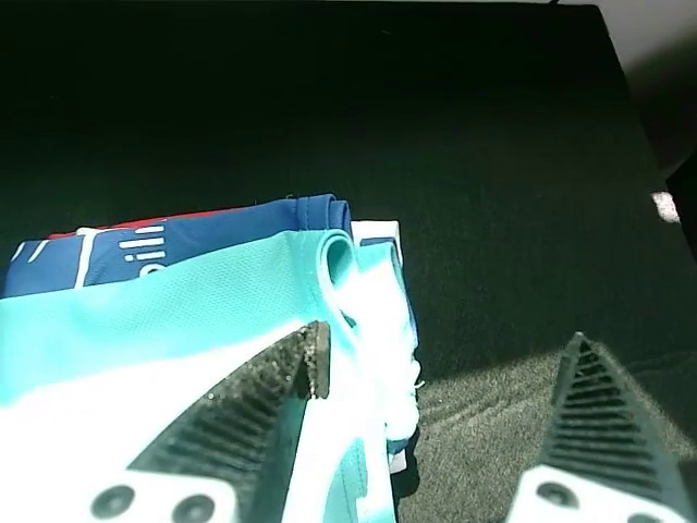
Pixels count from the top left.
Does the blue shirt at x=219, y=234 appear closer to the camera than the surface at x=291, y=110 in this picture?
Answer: Yes
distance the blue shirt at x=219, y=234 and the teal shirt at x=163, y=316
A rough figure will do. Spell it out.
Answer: Forty-six millimetres
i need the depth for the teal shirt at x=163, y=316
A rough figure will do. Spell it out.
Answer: Two hundred six millimetres
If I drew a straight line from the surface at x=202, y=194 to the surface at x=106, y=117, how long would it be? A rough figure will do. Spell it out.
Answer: Seventy-three millimetres
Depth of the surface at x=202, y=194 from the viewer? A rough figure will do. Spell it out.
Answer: Two hundred ninety-eight millimetres
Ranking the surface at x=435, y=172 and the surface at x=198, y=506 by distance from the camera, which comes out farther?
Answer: The surface at x=435, y=172
